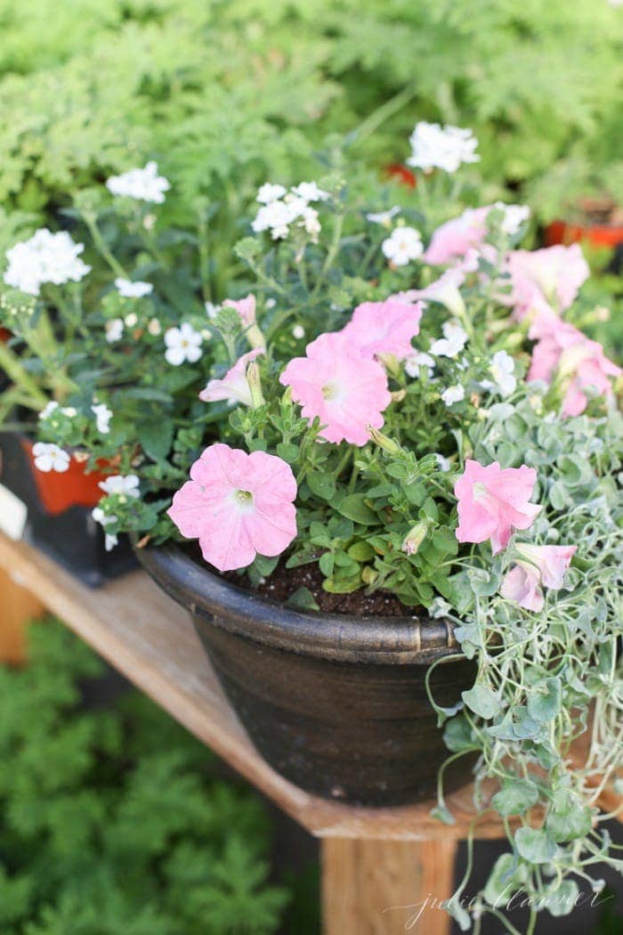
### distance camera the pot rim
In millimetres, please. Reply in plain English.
From the lens, the pot rim is about 741 millimeters away.

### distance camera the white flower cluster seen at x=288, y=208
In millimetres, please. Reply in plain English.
From the lens, the white flower cluster seen at x=288, y=208 is about 820 millimeters away.

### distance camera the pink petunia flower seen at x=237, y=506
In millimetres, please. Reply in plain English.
From the lens, the pink petunia flower seen at x=237, y=506 is about 725 millimeters away.

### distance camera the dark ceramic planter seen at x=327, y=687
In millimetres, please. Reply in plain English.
From the lens, the dark ceramic planter seen at x=327, y=687 is about 774 millimeters away.

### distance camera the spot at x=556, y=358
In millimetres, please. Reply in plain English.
From the lens, the spot at x=556, y=358 is about 850 millimeters away.

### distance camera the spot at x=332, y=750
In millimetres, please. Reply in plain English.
From the lens, the spot at x=332, y=750 is about 818 millimeters away.

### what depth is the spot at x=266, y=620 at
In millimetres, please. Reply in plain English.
The distance between the lens and the spot at x=266, y=620 is 744 millimeters.

